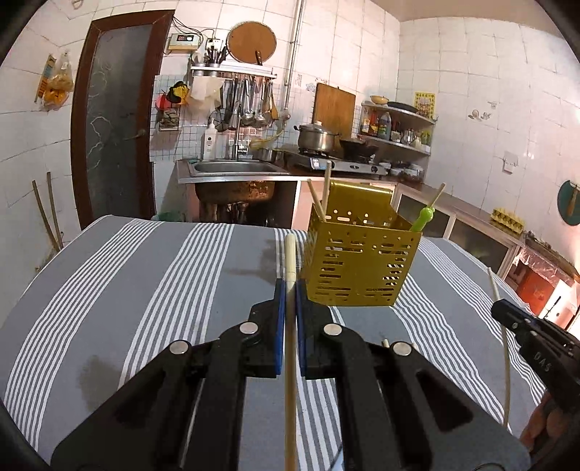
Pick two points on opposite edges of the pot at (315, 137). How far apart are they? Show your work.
Actual size ~ 24.0 cm
Edges: (297, 137), (334, 141)
Size in the image = sqrt((334 - 297)**2 + (141 - 137)**2) = 37 px
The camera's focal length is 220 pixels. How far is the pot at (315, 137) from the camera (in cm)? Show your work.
Depth = focal length * actual size / size in the image = 220 * 24.0 / 37 = 142.7 cm
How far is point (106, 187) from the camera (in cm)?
115.1
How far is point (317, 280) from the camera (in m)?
0.296
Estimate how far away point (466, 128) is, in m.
1.383
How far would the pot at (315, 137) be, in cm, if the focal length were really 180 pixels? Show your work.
Depth = focal length * actual size / size in the image = 180 * 24.0 / 37 = 116.8 cm
